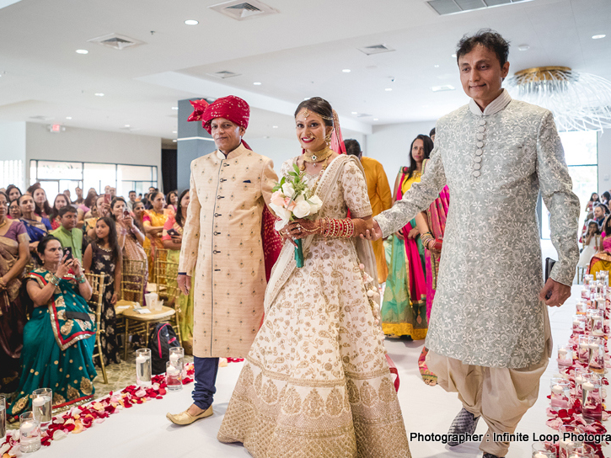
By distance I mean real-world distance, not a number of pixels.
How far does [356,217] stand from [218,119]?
0.89 metres

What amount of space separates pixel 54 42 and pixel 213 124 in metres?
5.20

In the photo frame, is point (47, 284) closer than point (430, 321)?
No

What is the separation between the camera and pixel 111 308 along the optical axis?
4240 millimetres

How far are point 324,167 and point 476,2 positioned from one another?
4.27 metres

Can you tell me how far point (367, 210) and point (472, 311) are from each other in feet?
1.89

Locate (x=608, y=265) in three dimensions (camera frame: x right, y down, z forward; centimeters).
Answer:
(419, 51, 694)

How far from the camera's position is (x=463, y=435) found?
226cm

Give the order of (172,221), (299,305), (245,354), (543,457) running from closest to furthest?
(543,457) < (299,305) < (245,354) < (172,221)

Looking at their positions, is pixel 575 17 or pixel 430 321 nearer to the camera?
pixel 430 321

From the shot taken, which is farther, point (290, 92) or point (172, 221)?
point (290, 92)

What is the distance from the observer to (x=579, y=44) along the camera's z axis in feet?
25.1

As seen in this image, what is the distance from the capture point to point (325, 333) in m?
1.96

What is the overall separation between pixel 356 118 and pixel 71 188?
29.9 feet

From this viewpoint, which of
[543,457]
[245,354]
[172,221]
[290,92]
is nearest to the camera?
[543,457]

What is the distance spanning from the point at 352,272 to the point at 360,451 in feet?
2.33

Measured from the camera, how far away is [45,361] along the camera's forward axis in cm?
319

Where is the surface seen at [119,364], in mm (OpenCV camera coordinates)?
(-1578, 1146, 4251)

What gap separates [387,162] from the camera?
1715 cm

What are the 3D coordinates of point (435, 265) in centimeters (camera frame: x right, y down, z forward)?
(86, 24, 334)

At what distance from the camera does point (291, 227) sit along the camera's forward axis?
6.34ft

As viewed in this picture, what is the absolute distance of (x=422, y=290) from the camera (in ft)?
13.1

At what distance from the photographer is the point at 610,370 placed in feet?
10.2
